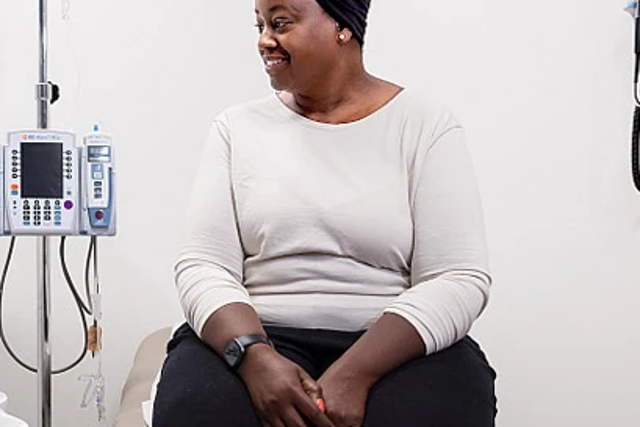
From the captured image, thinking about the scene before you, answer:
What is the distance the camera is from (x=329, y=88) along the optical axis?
177 centimetres

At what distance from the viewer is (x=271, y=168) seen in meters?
1.71

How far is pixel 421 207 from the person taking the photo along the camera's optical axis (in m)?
1.69

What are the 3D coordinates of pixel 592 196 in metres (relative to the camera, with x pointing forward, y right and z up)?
(2.40, 0.60, 0.03)

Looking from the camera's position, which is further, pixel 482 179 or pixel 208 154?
pixel 482 179

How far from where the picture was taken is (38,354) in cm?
237

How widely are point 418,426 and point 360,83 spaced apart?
0.64 meters

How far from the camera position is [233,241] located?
1694mm

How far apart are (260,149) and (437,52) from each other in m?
1.19

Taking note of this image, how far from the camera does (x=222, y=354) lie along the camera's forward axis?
4.96 feet

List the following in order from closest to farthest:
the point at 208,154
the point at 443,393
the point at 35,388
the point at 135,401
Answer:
the point at 443,393 → the point at 208,154 → the point at 135,401 → the point at 35,388

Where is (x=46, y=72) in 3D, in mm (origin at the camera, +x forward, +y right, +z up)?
(2422, -636, 327)

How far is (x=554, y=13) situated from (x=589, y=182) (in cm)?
40

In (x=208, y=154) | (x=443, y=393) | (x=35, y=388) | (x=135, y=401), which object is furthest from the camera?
(x=35, y=388)

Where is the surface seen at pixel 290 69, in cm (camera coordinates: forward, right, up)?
(175, -5, 24)

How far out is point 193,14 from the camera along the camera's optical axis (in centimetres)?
296

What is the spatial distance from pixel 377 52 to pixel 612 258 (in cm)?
98

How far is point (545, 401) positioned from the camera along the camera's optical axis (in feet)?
8.23

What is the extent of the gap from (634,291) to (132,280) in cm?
128

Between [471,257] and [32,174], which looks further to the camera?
[32,174]

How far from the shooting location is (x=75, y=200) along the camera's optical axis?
2.24 metres

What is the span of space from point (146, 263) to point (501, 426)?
103cm

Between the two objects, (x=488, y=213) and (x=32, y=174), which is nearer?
(x=32, y=174)
